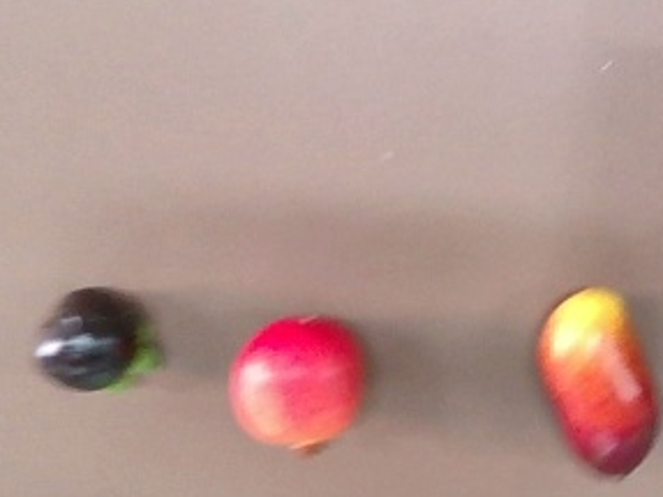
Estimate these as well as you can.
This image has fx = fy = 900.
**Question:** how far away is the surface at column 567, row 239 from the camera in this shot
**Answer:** About 55 centimetres

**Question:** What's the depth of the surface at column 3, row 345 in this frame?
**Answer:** About 63 centimetres

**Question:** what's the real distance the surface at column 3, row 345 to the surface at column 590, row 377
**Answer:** About 38 centimetres

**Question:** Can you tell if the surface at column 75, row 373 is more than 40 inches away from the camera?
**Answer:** No

